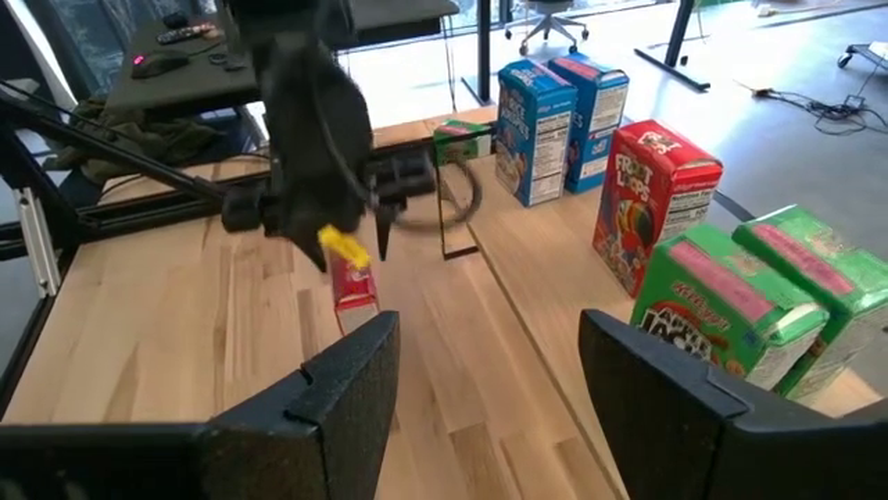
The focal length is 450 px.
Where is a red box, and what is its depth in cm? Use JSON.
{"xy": [663, 174], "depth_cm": 30.1}
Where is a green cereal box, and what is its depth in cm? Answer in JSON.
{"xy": [719, 304], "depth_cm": 21.8}
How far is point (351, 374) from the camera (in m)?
0.072
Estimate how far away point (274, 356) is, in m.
0.525
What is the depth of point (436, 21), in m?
1.058
